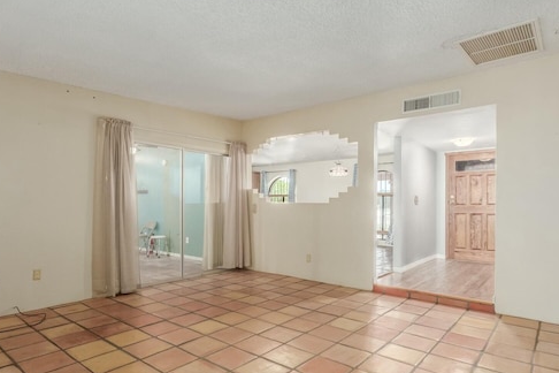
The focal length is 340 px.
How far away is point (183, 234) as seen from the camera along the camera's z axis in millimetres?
5218

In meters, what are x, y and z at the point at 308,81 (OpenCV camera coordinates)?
(0.33, -1.21, 4.06)

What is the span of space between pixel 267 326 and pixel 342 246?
1.98 metres

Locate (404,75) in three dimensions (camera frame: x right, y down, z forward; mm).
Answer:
(1351, -1203, 3915)

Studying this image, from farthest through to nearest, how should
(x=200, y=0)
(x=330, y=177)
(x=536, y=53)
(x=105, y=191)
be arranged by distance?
(x=330, y=177), (x=105, y=191), (x=536, y=53), (x=200, y=0)

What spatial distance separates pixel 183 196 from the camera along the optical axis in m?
5.18

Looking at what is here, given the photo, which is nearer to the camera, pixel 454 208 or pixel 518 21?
pixel 518 21

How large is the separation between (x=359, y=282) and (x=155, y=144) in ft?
11.2

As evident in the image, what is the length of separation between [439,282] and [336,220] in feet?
5.40

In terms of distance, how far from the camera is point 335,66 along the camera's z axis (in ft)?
11.9

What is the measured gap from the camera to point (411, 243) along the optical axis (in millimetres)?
6143

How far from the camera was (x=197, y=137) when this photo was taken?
5.34 meters

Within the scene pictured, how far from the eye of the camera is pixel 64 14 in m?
2.50

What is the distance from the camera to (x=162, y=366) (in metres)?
2.32

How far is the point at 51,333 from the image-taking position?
2.87 metres

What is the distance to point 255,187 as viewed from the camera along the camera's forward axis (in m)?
6.25

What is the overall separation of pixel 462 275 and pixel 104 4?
5.64 meters

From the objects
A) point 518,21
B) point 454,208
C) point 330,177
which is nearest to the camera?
point 518,21

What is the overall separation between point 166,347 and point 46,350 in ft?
3.03

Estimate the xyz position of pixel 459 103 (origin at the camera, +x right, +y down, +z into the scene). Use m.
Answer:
(1.96, -0.90, 3.96)

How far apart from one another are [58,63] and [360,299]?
163 inches

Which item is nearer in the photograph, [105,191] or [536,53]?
[536,53]

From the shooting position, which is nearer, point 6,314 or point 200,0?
point 200,0
